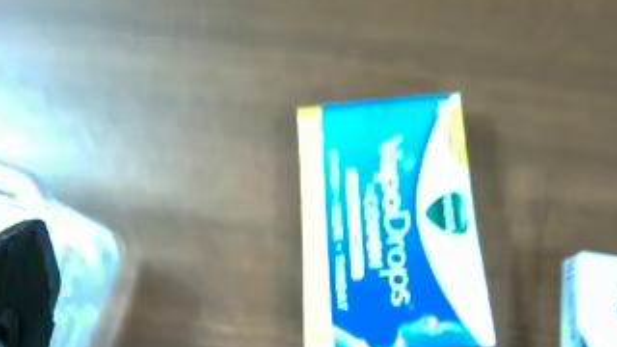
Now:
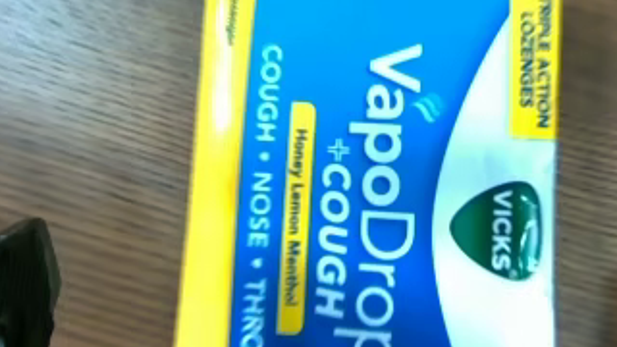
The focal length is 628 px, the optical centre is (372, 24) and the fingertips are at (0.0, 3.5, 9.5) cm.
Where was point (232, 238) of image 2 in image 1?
[325, 239]
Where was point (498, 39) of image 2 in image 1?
[435, 127]
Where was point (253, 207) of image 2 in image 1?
[333, 223]
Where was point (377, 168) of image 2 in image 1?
[388, 195]
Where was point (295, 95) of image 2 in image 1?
[346, 168]
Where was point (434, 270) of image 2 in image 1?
[421, 236]
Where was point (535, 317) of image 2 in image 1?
[471, 249]
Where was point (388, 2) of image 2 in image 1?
[383, 118]
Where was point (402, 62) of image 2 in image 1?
[394, 145]
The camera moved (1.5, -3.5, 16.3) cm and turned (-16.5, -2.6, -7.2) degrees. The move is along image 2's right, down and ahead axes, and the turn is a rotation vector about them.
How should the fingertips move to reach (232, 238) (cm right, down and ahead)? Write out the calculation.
Match in image 1: (325, 239)
Lens distortion: small
Without the rotation = (325, 239) rotated by (16.5, 2.6, 7.2) degrees = (341, 45)
Shift in y = 45 - 238 = -193 px
Pixels from centre = 45 - 24 = 21 px
Depth = (focal length × move down - pixels from centre × move ahead) / shift = (628 × (-3.5) - 21 × 16.3) / (-193) = (-2198 - 342.3) / (-193) = -2540.3 / (-193) = 13.2 cm
Right of the camera = (x - centre x) × depth / focal length = (232 - 372) × 13.2 / 628 = -2.9 cm
Down from the camera = (y - centre y) × depth / focal length = (238 - 24) × 13.2 / 628 = 4.5 cm
From the fingertips = (right, down, depth) - fingertips = (-2.9, 4.5, 13.2) - (0.0, 3.5, 9.5) = (-2.9, 1.0, 3.7) cm
Between the fingers? no
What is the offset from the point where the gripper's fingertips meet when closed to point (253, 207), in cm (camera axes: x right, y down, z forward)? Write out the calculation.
Match in image 1: (333, 223)
Lens distortion: small
Without the rotation = (333, 223) rotated by (16.5, 2.6, 7.2) degrees = (350, 32)
Shift in y = 32 - 207 = -175 px
Pixels from centre = 32 - 24 = 8 px
Depth = (focal length × move down - pixels from centre × move ahead) / shift = (628 × (-3.5) - 8 × 16.3) / (-175) = (-2198 - 130.4) / (-175) = -2328.4 / (-175) = 13.3 cm
Right of the camera = (x - centre x) × depth / focal length = (253 - 372) × 13.3 / 628 = -2.5 cm
Down from the camera = (y - centre y) × depth / focal length = (207 - 24) × 13.3 / 628 = 3.9 cm
From the fingertips = (right, down, depth) - fingertips = (-2.5, 3.9, 13.3) - (0.0, 3.5, 9.5) = (-2.5, 0.4, 3.8) cm
Between the fingers? no
